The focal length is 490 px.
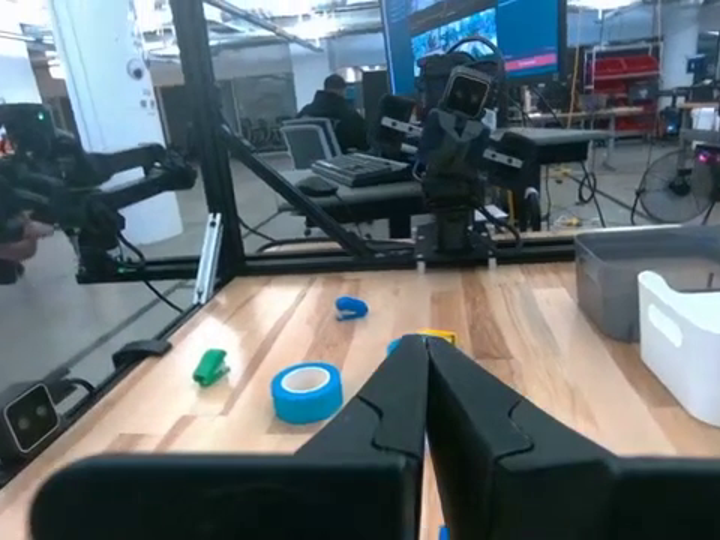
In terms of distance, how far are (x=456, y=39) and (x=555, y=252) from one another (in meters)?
0.629

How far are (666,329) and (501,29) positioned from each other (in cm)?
81.1

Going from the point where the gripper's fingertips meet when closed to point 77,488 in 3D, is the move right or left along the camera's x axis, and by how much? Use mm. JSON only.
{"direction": "left", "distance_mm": 35}

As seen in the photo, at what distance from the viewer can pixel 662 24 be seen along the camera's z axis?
3.851 meters

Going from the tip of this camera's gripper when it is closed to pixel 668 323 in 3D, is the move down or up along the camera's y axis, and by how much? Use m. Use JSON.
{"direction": "down", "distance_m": 0.024}

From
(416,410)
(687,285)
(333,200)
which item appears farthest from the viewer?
(333,200)

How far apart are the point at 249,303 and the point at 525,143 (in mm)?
416

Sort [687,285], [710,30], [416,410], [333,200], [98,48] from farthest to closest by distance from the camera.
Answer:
[710,30], [98,48], [333,200], [687,285], [416,410]

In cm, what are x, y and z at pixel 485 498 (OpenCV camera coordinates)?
(1.6, 3.0, 6.2)

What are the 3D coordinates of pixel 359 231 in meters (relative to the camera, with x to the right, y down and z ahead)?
(0.000, -0.081, 1.035)

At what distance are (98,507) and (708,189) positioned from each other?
450.2 centimetres

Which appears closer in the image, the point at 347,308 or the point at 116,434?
the point at 116,434

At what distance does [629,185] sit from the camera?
12.561 ft

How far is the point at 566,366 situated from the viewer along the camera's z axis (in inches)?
17.75

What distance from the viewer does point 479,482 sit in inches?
2.51

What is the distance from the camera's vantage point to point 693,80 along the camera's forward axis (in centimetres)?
392.3

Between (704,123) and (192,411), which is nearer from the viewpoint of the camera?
(192,411)

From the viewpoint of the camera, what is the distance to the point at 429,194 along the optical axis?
720 mm

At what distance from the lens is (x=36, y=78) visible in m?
3.928

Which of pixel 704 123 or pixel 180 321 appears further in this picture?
pixel 704 123

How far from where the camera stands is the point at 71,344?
8.667ft

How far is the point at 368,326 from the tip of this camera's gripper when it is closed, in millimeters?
472

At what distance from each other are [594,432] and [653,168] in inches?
160.32

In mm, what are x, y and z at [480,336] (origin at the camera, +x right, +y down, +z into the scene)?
(132, 73, 527)

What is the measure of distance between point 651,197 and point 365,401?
165.43 inches

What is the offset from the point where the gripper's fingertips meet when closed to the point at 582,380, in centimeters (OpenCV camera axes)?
(18.5, 8.0, 32.1)

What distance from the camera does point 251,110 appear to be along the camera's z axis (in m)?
4.382
